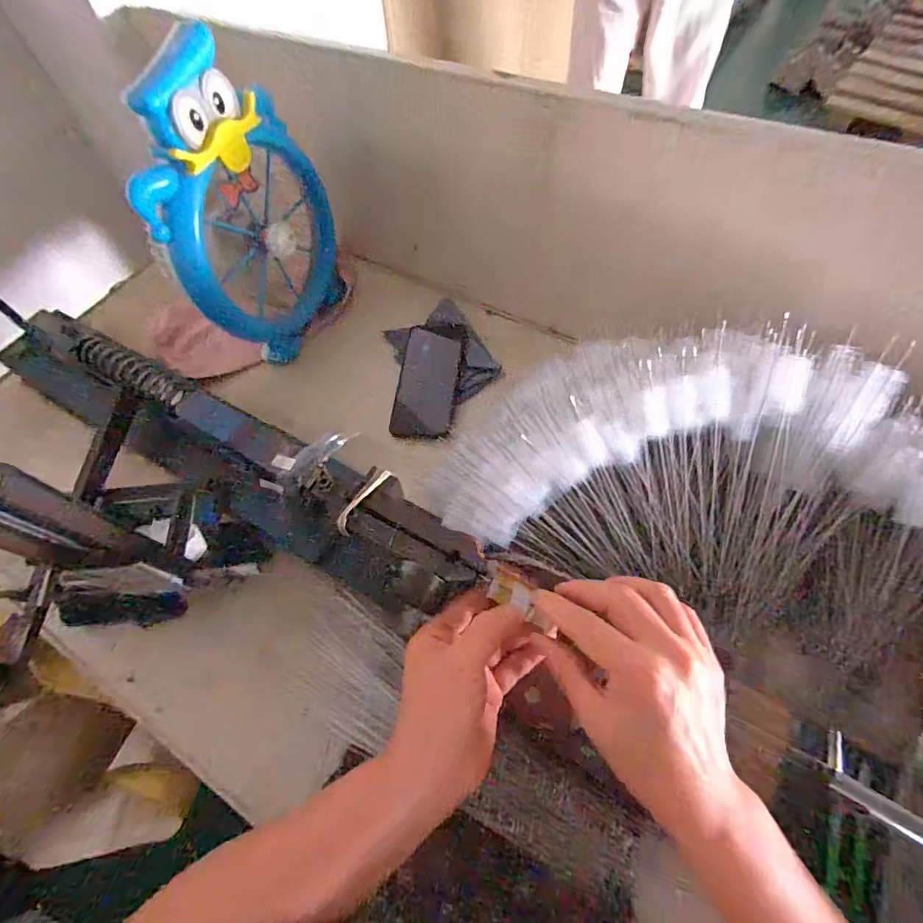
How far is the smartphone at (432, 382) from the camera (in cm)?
58.5
